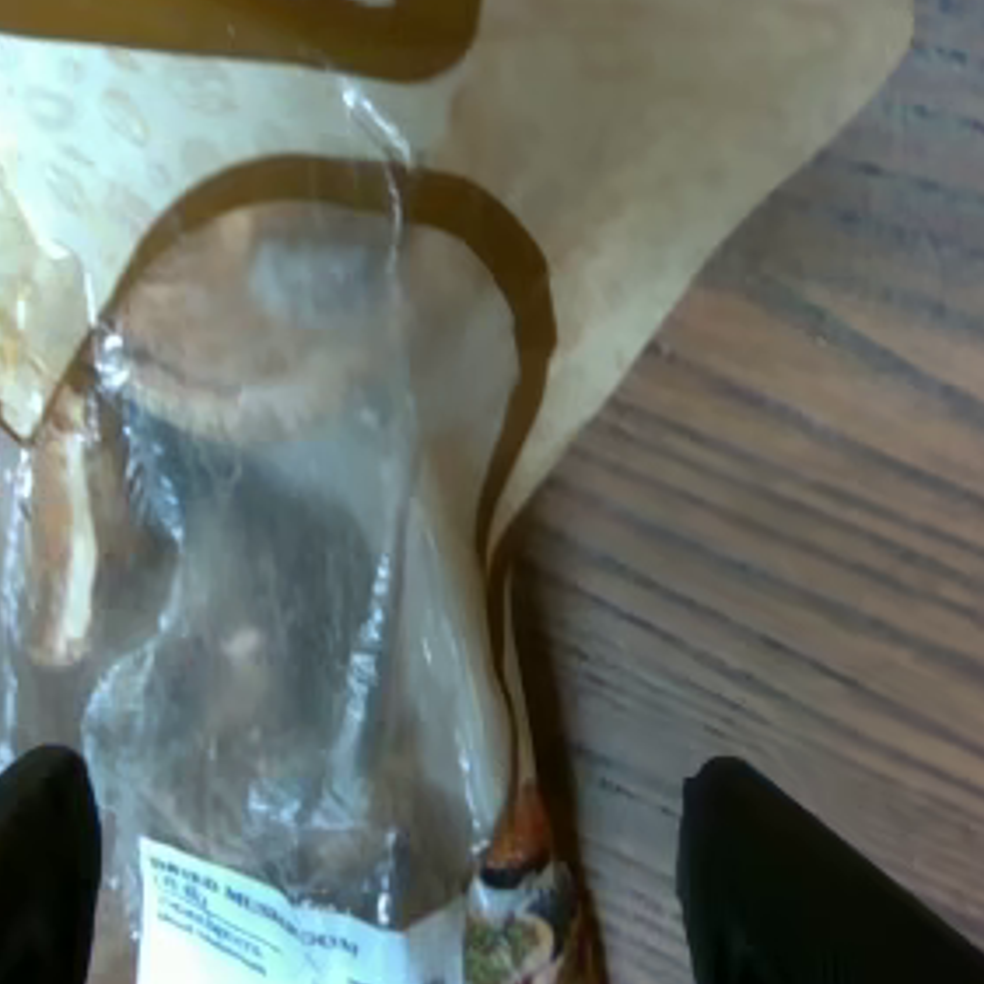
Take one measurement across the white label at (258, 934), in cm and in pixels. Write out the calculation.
Real size ≈ 4.2 cm
Edge pixels: (145, 934), (460, 934)
Size in pixels = 460 - 145 = 315 px
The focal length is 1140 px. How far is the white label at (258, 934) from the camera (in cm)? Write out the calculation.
Distance from the camera = focal length * real size / size in pixels = 1140 * 4.2 / 315 = 15.2 cm
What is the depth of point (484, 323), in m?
0.129
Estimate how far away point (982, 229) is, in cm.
13.8
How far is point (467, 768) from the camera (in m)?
0.145
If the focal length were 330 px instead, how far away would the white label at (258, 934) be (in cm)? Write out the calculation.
Distance from the camera = focal length * real size / size in pixels = 330 * 4.2 / 315 = 4.4 cm
